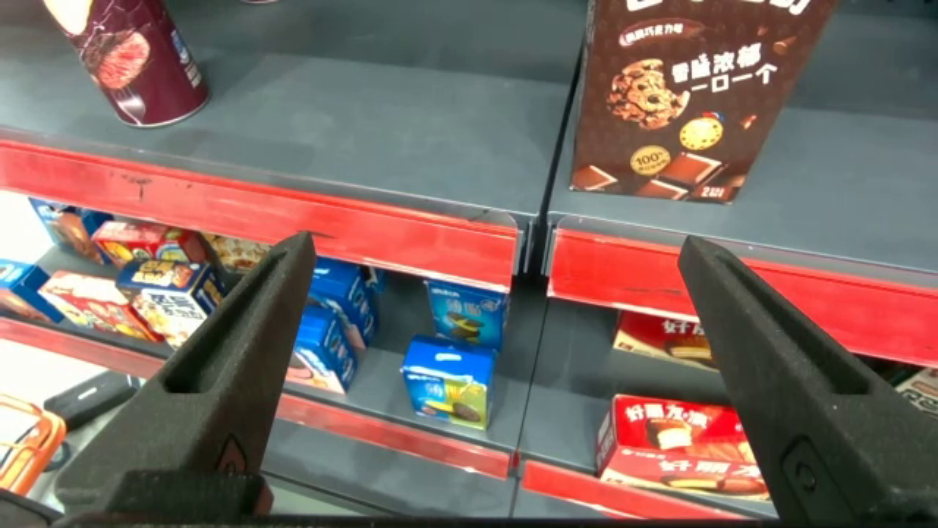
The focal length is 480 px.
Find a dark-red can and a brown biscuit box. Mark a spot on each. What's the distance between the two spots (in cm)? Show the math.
Dark-red can: pixel (135, 56), depth ≈ 31.4 cm
Brown biscuit box: pixel (692, 60), depth ≈ 21.6 cm
Difference across the image ≈ 32.4 cm
Depth difference = 31.4 − 21.6 = 9.8 cm
Distance = √(difference across the image² + depth difference²) = √(32.4² + 9.8²) = 33.8 cm
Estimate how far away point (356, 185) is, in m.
0.298
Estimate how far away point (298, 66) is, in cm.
39.1
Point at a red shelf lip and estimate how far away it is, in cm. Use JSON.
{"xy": [437, 247], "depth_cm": 29.4}
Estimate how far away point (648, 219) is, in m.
0.277
